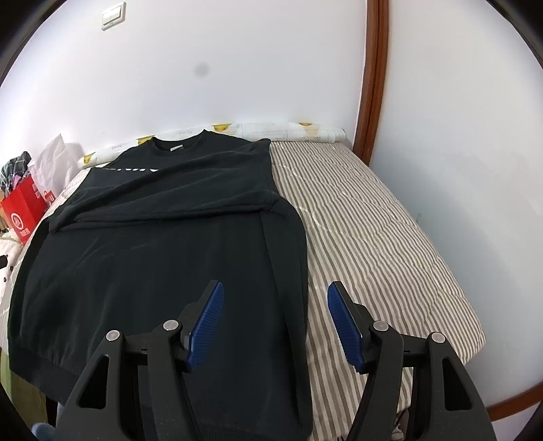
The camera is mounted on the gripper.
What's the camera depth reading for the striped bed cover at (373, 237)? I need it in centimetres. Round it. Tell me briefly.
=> Somewhere near 30 centimeters.
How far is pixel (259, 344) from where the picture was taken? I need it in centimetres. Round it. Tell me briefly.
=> Around 19 centimeters.
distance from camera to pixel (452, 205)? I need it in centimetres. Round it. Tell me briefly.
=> 35 centimeters from the camera.
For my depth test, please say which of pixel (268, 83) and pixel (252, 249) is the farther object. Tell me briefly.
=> Pixel (268, 83) is further away.
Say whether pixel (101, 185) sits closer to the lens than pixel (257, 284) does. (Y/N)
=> N.
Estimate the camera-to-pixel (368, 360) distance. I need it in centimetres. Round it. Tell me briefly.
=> Maybe 6 centimeters.
